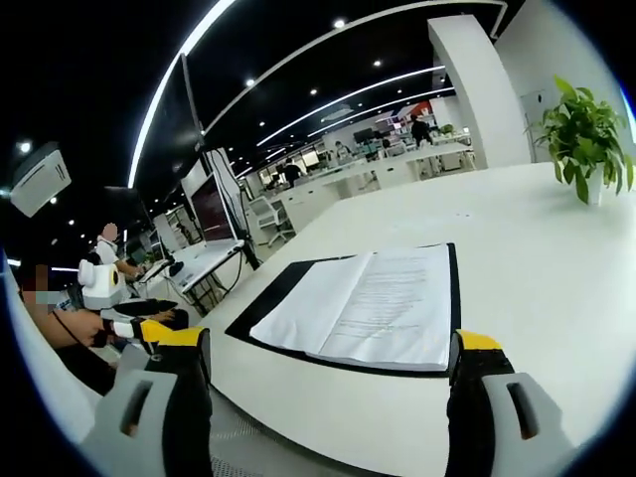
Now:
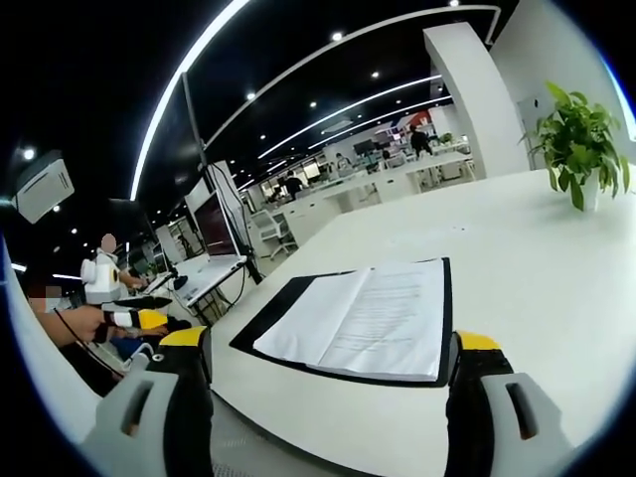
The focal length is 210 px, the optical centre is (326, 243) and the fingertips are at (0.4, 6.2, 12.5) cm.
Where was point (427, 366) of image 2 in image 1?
[437, 355]
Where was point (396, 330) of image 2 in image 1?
[401, 316]
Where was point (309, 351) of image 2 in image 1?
[309, 338]
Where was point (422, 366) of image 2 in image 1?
[432, 354]
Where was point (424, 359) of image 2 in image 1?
[434, 347]
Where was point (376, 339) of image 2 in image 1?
[381, 325]
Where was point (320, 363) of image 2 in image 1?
[321, 351]
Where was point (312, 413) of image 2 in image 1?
[313, 407]
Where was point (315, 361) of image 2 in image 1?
[316, 349]
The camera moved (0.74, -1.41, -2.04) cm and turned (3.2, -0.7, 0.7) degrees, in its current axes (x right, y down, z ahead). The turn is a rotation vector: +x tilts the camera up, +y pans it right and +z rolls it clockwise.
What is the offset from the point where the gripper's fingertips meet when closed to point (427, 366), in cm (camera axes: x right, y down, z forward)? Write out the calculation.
Same point in image 1: (437, 355)
Lens distortion: too large to triangulate
Estimated depth ≈ 21.2 cm
Right of the camera ≈ 12.9 cm
Down from the camera ≈ 15.8 cm
From the fingertips = (right, down, depth) - fingertips = (12.9, 15.8, 21.2) - (0.4, 6.2, 12.5) = (12.5, 9.6, 8.7) cm
Would the fingertips close on that exact spot? no
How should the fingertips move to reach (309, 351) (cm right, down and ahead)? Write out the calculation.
Same point in image 1: (309, 338)
Lens distortion: small
Without the rotation = (309, 338) rotated by (-3.2, 0.7, -0.7) degrees = (312, 353)
Disparity in x = 312 - 309 = 3 px, too small to triangulate
Estimated depth ≈ 33.9 cm
Right of the camera ≈ -3.1 cm
Down from the camera ≈ 19.3 cm
From the fingertips = (right, down, depth) - fingertips = (-3.1, 19.3, 33.9) - (0.4, 6.2, 12.5) = (-3.5, 13.1, 21.4) cm
Would the fingertips close on that exact spot? no
